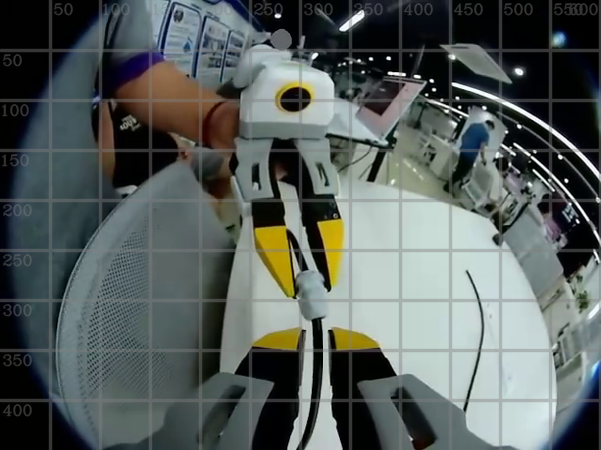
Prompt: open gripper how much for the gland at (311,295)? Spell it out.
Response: two centimetres

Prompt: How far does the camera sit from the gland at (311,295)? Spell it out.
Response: twelve centimetres

